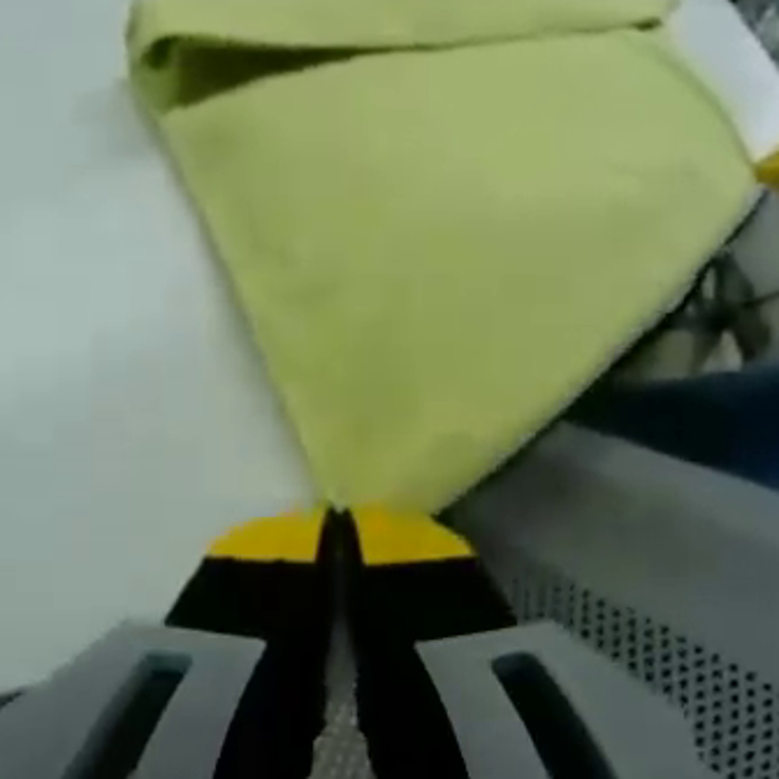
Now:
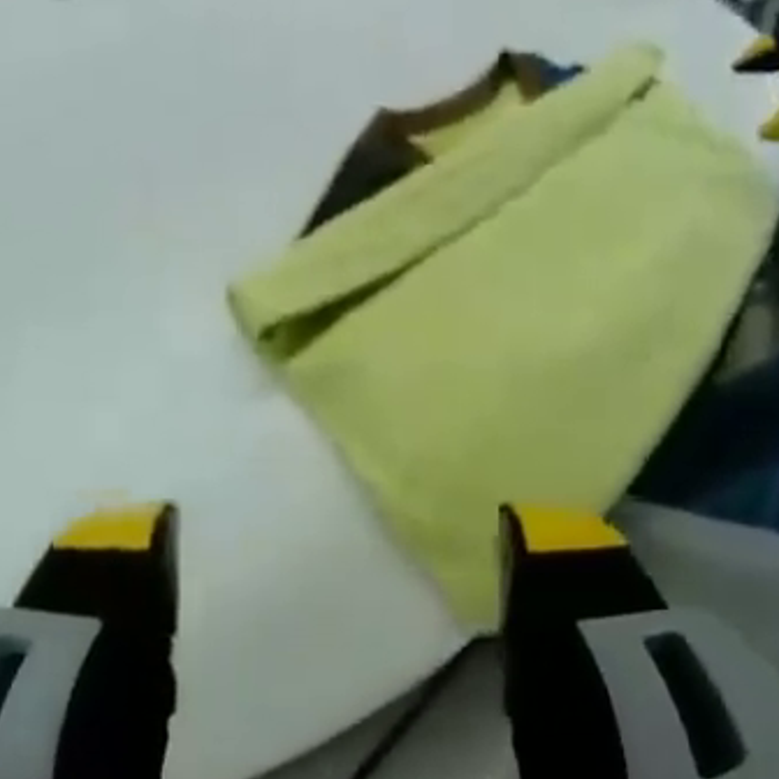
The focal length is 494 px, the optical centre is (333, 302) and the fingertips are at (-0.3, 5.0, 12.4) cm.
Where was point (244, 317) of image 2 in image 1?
[138, 34]
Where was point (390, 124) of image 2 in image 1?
out of view
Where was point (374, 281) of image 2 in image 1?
[307, 50]
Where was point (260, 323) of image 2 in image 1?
[153, 34]
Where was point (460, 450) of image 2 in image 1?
[362, 269]
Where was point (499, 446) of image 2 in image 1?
[406, 282]
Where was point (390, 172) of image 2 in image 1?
out of view
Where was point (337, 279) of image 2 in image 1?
[265, 27]
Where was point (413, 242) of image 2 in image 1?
[364, 32]
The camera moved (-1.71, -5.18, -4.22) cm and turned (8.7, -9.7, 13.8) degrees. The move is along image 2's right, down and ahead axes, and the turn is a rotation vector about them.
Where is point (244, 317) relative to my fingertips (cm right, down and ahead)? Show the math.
Same point in image 1: (138, 34)
Lens distortion: too large to triangulate
Depth by eye ≈ 19.0 cm
Right of the camera = (x - centre x) * depth / focal length = (244 - 333) * 19.0 / 494 = -3.4 cm
Down from the camera = (y - centre y) * depth / focal length = (317 - 302) * 19.0 / 494 = 0.6 cm
From the fingertips = (right, down, depth) - fingertips = (-3.4, 0.6, 19.0) - (-0.3, 5.0, 12.4) = (-3.1, -4.4, 6.6) cm
Is that point where the fingertips would close? no
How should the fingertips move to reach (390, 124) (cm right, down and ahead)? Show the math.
Same point in image 1: out of view, so can't triangulate
Depth by eye ≈ 25.1 cm
Right of the camera ≈ 3.1 cm
Down from the camera ≈ -9.5 cm
From the fingertips = (right, down, depth) - fingertips = (3.1, -9.5, 25.1) - (-0.3, 5.0, 12.4) = (3.4, -14.5, 12.7) cm
Is that point where the fingertips would close? no
